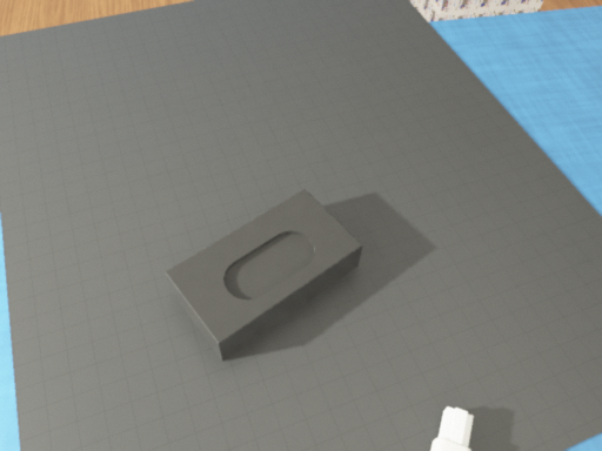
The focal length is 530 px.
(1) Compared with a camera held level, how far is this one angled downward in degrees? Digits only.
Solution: 54
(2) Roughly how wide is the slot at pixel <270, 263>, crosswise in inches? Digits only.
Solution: 1
